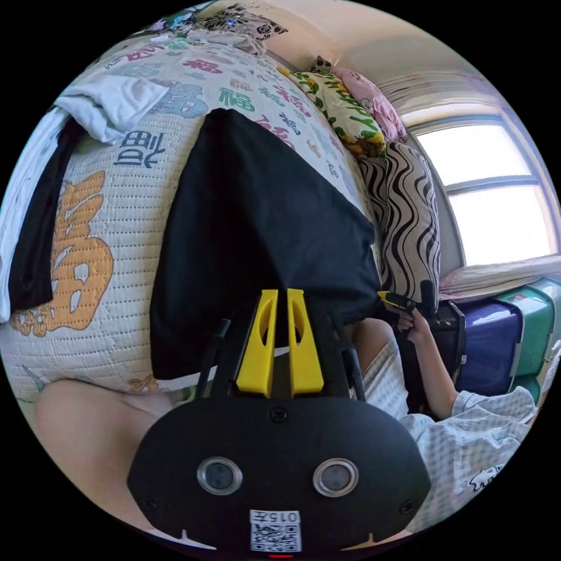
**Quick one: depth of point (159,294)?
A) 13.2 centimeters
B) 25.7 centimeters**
A) 13.2 centimeters

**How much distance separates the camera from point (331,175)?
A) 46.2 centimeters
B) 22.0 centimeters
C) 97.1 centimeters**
A) 46.2 centimeters

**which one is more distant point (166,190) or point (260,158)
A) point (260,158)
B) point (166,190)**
A) point (260,158)

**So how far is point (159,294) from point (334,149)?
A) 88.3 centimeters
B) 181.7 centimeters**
A) 88.3 centimeters

